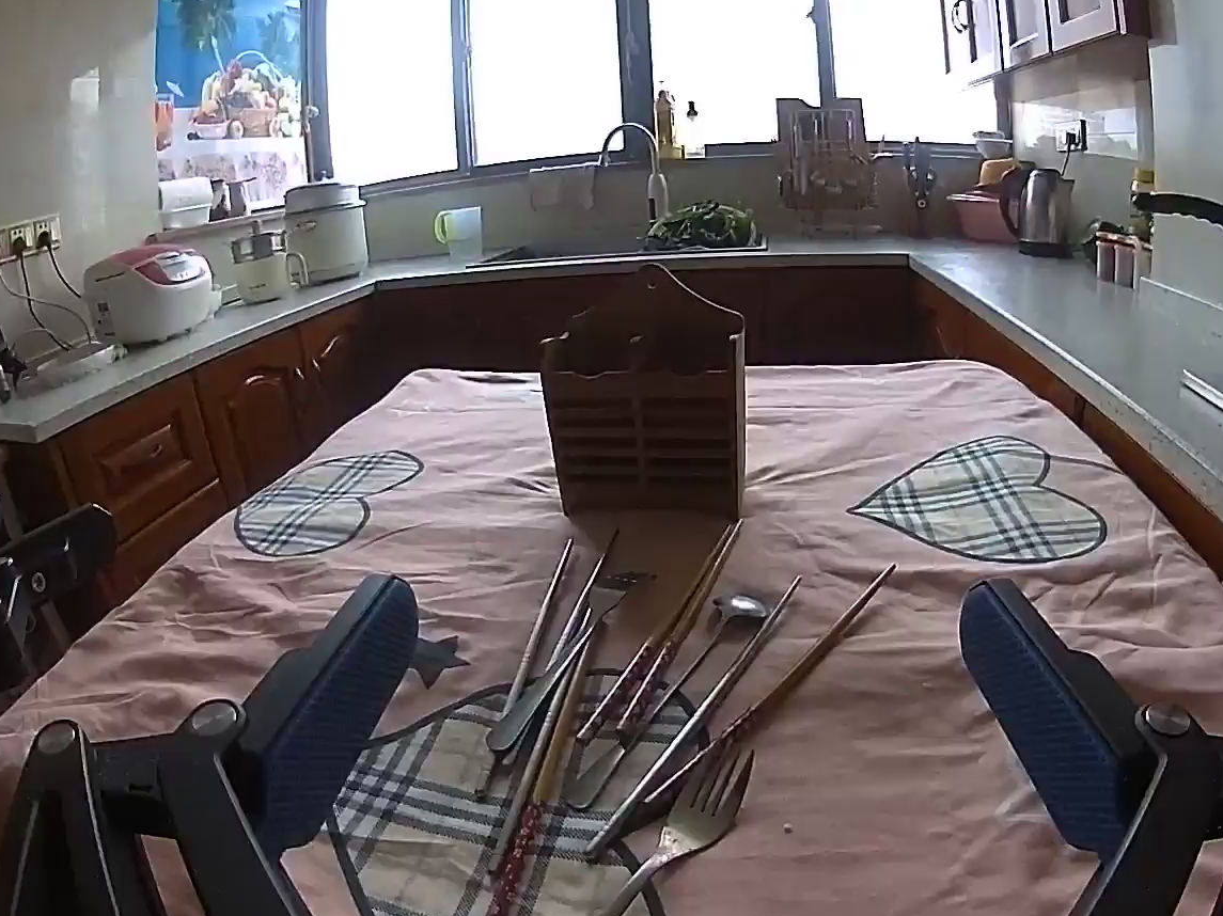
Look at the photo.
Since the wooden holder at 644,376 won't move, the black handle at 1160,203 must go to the left in the image to meet it.
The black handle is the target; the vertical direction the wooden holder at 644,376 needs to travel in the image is up.
